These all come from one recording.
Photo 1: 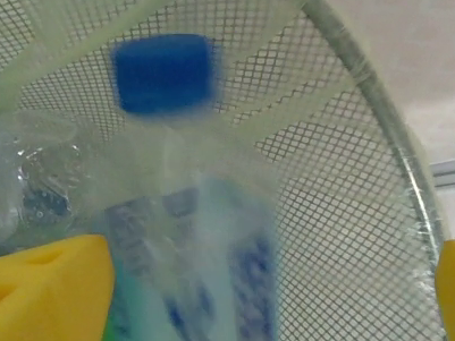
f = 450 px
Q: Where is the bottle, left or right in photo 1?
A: left
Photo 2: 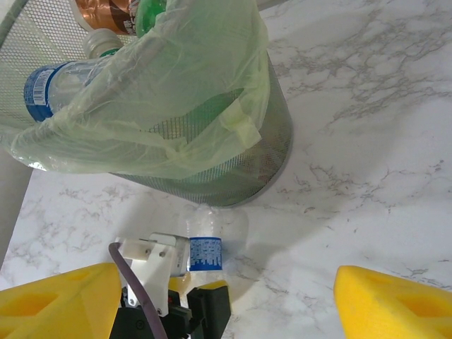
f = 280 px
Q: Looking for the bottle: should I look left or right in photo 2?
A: left
